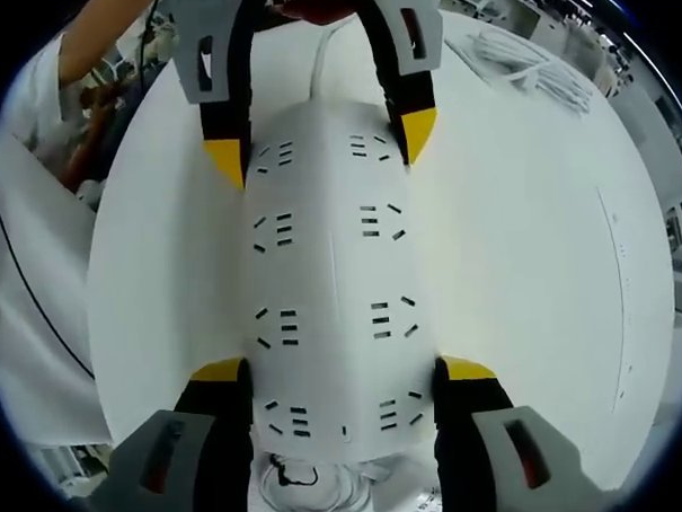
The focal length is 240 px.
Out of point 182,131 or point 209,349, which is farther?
point 182,131

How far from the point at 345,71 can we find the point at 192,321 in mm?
239

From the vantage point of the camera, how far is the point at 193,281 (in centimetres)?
13.1

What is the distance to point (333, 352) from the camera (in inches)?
3.62

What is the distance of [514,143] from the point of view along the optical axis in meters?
0.15

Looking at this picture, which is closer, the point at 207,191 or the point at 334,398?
the point at 334,398

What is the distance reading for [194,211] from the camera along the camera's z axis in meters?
0.14

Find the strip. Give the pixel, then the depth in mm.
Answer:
[333, 306], 97 mm

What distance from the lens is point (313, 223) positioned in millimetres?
106

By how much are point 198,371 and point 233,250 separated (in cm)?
7.7

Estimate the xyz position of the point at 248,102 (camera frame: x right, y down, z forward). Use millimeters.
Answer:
(-51, -86, 105)

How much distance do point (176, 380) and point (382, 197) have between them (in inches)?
6.84

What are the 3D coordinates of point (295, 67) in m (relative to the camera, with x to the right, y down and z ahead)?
(-0.045, -0.187, 0.177)

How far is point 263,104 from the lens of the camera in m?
0.16

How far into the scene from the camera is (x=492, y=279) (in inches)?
4.99

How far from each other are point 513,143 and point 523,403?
210mm

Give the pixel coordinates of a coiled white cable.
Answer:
(321, 492)

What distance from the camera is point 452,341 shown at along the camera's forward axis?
0.391 ft

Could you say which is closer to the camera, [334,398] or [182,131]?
[334,398]
